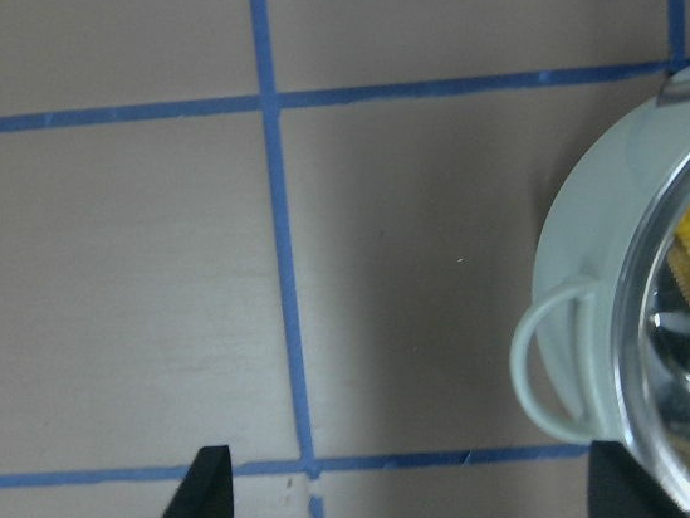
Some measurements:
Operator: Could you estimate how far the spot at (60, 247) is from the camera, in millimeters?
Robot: 420 mm, roughly.
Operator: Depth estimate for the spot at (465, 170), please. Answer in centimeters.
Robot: The camera is 39.1 cm from the spot at (465, 170).
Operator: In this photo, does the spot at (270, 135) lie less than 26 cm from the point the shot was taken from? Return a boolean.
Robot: False
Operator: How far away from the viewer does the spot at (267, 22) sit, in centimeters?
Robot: Close to 37.7 cm.
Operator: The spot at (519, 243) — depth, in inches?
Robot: Maybe 15.6 in.
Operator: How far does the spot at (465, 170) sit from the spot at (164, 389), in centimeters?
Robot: Looks like 26.9 cm.
